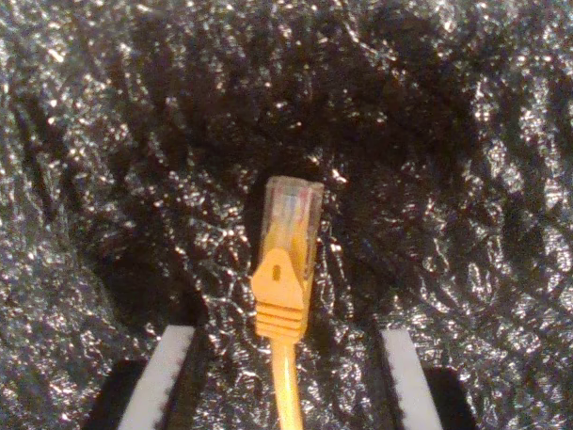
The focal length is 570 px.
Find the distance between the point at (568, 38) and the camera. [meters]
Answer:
0.12 m
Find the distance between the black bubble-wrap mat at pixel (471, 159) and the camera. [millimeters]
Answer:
128 mm
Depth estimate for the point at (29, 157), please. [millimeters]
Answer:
120 mm
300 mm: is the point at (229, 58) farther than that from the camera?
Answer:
Nope
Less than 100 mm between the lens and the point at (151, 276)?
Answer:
Nope
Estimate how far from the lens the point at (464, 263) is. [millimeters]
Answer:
143 mm
